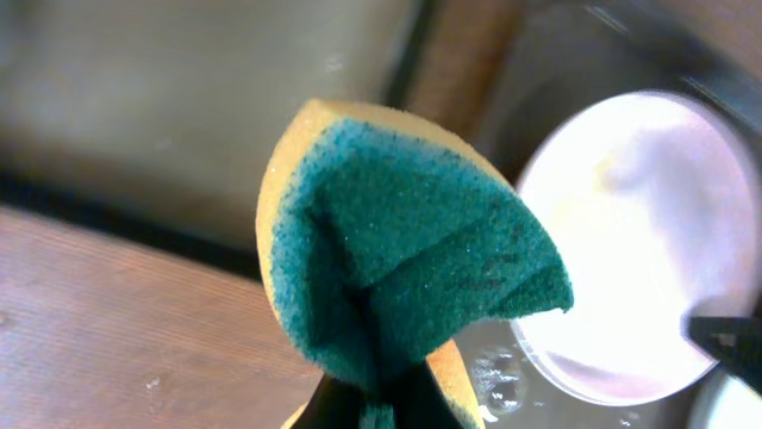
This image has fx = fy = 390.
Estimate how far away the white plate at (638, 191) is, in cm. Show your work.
Actual span ~ 20.2 cm
Edges: (632, 404), (643, 92)
Span in the image = sqrt((643 - 632)**2 + (404 - 92)**2) = 312 px
Distance from the camera = focal length * actual span / span in the image = 390 * 20.2 / 312 = 25.2 cm
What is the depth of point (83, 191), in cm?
17.8
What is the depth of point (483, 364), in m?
0.235
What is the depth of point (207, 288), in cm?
19.6
